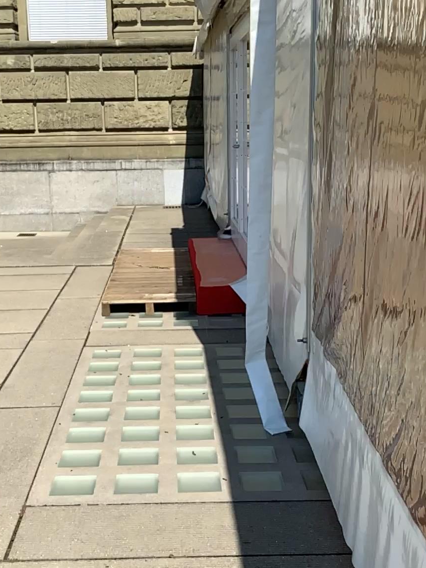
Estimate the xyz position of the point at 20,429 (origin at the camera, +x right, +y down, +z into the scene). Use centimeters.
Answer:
(-98, 75, 399)

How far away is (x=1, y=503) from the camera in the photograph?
3.21 m

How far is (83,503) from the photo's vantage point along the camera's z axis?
3229 mm

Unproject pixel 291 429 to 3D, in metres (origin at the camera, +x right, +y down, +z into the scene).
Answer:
(0.39, 0.73, 3.96)

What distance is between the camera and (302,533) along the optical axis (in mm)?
2992

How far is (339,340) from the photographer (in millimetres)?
3159

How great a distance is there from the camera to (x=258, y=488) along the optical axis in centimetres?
337

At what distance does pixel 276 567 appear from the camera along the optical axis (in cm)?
277

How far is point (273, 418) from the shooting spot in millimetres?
4097

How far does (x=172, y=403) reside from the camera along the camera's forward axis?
14.4 ft

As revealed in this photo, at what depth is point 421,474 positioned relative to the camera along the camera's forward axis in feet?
6.81
